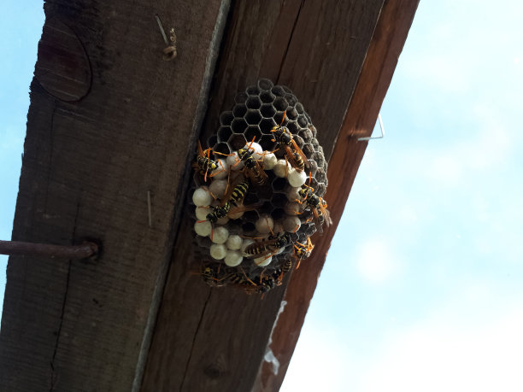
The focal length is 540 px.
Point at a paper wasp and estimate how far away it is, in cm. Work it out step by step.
Pixel: (290, 146)
Edge pixels: (278, 125), (302, 170)
Size in pixels = sqrt((302 - 278)^2 + (170 - 125)^2) = 51 px
Actual size ≈ 1.6 cm
Distance from the camera = focal length * actual size / size in pixels = 540 * 1.6 / 51 = 16.9 cm
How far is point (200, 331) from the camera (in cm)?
21.0
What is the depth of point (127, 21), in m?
0.160
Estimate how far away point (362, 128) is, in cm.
20.6
